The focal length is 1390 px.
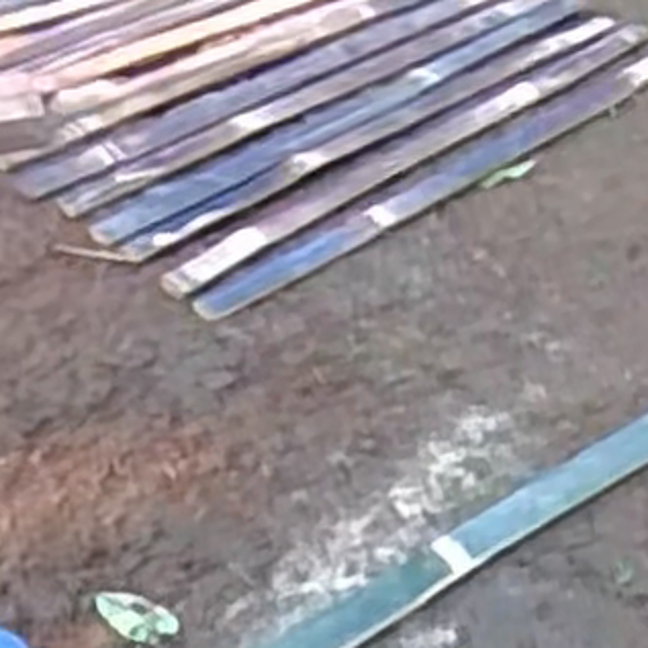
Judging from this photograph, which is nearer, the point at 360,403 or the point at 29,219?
the point at 360,403

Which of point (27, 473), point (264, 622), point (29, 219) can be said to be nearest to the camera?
point (264, 622)

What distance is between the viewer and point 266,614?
86.5 cm

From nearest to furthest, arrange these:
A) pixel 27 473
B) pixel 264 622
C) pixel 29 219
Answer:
1. pixel 264 622
2. pixel 27 473
3. pixel 29 219

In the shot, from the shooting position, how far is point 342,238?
1190 millimetres

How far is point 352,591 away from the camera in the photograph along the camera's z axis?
871 millimetres

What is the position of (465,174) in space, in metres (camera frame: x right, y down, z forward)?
(0.129, -0.137, 1.265)

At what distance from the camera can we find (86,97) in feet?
4.475

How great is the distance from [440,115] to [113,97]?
31.8 cm

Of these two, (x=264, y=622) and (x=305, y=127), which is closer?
(x=264, y=622)

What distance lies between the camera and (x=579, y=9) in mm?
1556

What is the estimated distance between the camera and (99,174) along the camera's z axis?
4.142ft

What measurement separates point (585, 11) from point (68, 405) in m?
0.828

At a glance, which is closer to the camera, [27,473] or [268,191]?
[27,473]

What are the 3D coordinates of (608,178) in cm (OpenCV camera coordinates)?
(26.6, -13.6, 128.2)

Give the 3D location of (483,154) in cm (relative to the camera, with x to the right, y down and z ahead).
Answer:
(14.9, -15.9, 128.7)

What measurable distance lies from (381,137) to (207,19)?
0.322m

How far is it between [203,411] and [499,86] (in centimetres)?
54.1

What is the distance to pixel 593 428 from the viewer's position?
0.994 meters

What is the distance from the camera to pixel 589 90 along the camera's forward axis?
4.562 feet

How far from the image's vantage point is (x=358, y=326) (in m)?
1.091

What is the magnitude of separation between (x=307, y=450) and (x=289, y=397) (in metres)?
0.057

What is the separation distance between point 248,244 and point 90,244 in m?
0.130
